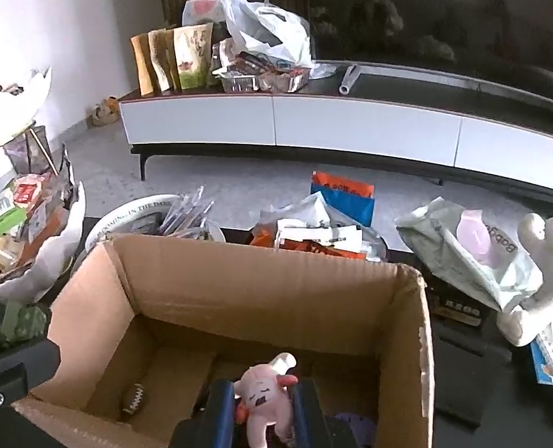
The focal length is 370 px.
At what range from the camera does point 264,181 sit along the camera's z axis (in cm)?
150.6

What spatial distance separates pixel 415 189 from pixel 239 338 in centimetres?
130.5

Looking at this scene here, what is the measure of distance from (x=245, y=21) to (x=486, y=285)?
1.32 metres

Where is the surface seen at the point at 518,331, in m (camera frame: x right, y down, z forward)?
(0.227, 0.089, 0.277)

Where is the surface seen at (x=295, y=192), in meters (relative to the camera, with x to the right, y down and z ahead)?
(0.075, -0.125, 1.425)

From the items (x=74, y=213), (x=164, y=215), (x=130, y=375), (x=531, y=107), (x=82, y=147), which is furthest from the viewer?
(x=82, y=147)

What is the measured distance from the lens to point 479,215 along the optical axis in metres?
0.32

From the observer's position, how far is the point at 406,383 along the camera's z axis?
176 millimetres

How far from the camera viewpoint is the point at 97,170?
71.56 inches

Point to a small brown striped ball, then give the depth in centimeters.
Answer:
(134, 398), 27.8 centimeters

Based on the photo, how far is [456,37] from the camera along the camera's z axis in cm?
116.7

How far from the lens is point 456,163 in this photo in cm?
117.4

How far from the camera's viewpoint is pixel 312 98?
1.20 meters

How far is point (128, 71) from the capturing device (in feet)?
9.63

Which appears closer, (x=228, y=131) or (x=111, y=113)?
(x=228, y=131)

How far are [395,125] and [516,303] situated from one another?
1007 mm

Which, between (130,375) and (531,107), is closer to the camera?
(130,375)

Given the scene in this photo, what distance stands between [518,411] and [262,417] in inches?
11.93
